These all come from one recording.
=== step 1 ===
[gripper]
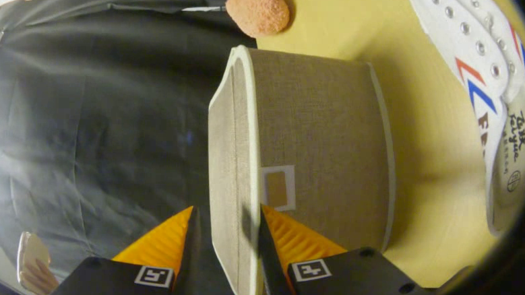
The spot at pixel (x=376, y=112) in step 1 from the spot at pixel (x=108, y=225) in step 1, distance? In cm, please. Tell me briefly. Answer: Straight line: 75.6 cm.
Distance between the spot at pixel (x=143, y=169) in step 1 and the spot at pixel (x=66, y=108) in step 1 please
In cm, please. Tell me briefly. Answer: approx 38.1 cm
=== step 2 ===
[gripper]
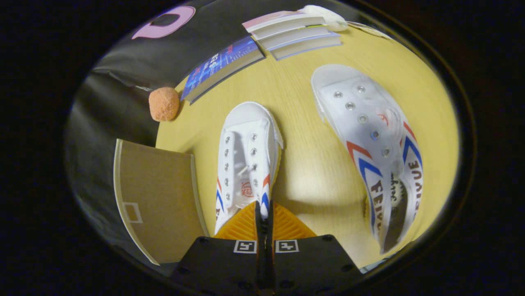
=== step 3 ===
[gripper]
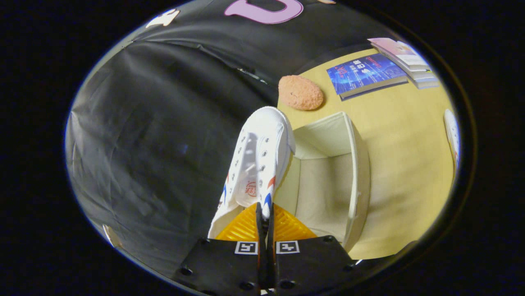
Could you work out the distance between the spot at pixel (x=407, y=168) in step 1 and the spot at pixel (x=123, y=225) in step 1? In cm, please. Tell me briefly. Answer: Roughly 71.8 cm in a straight line.
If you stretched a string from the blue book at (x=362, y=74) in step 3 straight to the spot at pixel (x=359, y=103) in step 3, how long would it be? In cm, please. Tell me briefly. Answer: Approximately 11.4 cm.
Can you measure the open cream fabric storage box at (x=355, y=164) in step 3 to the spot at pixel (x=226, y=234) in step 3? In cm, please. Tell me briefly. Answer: approx 14.1 cm
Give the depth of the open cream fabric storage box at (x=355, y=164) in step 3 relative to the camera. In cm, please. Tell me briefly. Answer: Approximately 11.8 cm.
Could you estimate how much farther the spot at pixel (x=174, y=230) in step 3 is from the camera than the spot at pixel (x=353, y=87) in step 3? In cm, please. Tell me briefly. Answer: The spot at pixel (x=174, y=230) in step 3 sits 8.5 cm further back.
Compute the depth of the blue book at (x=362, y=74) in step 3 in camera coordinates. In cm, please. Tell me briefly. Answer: That's 24.4 cm.
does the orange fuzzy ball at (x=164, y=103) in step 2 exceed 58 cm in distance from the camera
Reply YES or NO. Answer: NO.
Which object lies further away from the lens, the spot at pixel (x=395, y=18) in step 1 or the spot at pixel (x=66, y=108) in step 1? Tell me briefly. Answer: The spot at pixel (x=66, y=108) in step 1 is the more distant one.
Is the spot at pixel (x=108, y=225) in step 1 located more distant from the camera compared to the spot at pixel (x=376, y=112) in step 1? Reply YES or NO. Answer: YES.
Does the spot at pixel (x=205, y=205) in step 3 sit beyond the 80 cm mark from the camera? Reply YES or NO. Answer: NO.
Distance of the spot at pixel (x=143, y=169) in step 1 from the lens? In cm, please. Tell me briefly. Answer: I'd say 58.1 cm.
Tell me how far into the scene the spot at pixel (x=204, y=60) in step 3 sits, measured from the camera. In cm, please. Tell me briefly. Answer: About 48.1 cm.
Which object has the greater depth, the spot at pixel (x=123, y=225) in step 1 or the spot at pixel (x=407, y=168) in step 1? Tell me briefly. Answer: The spot at pixel (x=123, y=225) in step 1, I'd say.
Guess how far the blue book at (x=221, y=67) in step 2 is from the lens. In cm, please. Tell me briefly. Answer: It's roughly 23.7 cm from the lens.
